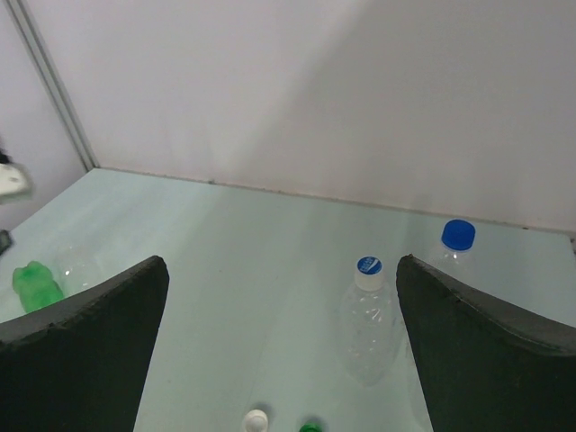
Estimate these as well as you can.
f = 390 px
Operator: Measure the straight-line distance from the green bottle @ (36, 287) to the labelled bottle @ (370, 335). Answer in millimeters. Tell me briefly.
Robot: Roughly 543 mm.
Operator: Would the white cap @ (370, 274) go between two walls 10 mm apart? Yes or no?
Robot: no
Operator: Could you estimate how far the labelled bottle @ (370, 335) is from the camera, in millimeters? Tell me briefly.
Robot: It's 427 mm away.
